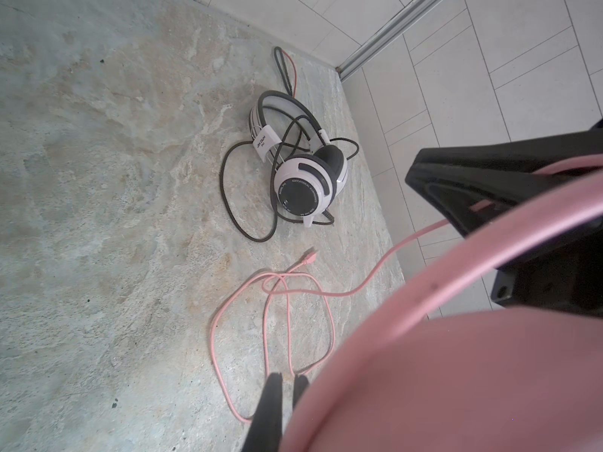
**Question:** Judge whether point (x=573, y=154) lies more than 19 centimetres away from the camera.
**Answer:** nope

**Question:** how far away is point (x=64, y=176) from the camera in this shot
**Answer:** 23.3 centimetres

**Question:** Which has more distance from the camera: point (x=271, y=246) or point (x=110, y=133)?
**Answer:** point (x=271, y=246)

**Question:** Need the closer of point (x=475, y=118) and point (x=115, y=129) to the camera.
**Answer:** point (x=115, y=129)

